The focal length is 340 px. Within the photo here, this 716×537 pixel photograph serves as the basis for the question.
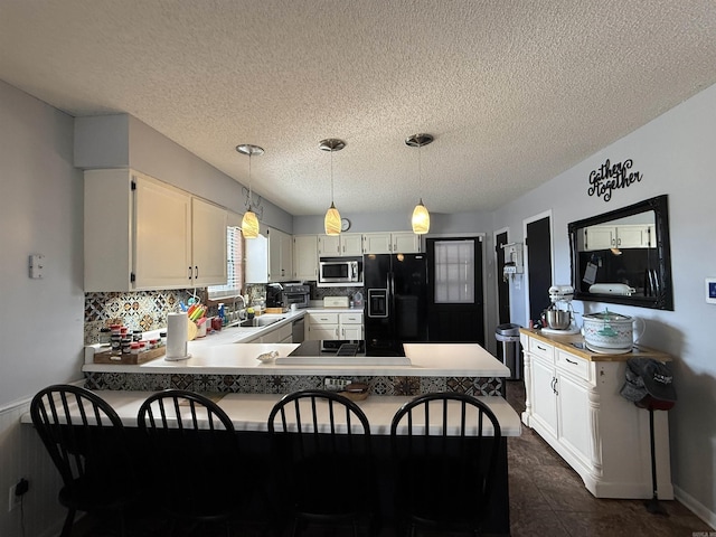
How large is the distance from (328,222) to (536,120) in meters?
1.54

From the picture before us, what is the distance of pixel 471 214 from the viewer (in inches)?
210

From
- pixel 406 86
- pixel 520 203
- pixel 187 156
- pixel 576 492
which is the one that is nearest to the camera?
pixel 406 86

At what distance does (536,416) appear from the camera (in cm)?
295

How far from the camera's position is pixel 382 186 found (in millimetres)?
3771

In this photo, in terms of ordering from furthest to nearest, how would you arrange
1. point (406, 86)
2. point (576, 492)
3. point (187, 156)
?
point (187, 156), point (576, 492), point (406, 86)

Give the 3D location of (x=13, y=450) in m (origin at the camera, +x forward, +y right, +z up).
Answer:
(1.73, -1.76, -0.93)

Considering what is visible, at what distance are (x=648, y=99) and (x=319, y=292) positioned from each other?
453 centimetres

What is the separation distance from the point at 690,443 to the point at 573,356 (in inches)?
28.6

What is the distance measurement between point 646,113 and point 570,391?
189 centimetres

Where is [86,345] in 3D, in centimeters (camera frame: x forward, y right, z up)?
(215, -172, -49)

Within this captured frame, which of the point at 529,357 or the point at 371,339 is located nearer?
the point at 529,357

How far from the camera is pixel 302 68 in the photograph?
1.64 metres

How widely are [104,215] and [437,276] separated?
14.0 ft

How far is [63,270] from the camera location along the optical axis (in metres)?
1.98

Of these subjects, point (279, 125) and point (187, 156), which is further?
point (187, 156)

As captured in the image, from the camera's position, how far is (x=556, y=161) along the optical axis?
3014mm

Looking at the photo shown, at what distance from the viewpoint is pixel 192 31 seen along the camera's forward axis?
1.39 meters

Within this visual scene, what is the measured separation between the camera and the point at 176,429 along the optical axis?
5.31 feet

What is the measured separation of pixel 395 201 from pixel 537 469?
10.7 feet

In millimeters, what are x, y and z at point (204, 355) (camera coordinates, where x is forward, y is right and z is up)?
(2230, -1014, -571)

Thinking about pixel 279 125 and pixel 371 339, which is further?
pixel 371 339

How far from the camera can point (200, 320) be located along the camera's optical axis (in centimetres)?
296
